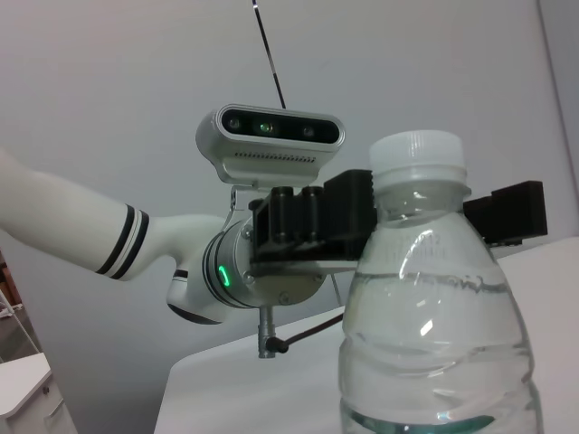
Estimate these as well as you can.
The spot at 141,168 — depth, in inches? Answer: roughly 28.5 in
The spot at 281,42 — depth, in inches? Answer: roughly 28.2 in
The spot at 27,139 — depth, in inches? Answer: roughly 27.8 in
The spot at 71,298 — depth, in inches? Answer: roughly 29.1 in
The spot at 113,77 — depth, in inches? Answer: roughly 27.7 in
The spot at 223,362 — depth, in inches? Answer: roughly 27.3 in
